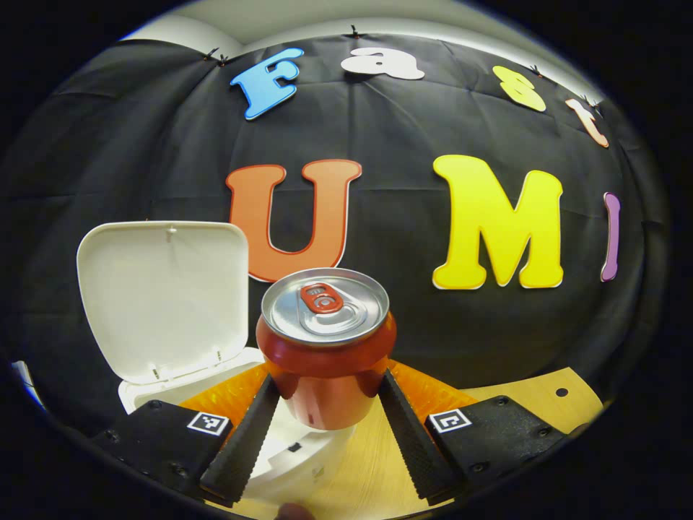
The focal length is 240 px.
What depth would a depth sensor at the camera report for the red pop can located at 325,347 (cm)? A rough figure will do. Leave out the unit. 8
Tell me how far into the scene the point at 478,217 sits, measured from the camera. Measure in cm. A rough figure will do. Leave out the unit. 39
Depth ordering question: the point at 316,322 in front of the point at 200,302 relative to the camera? Answer yes or no. yes
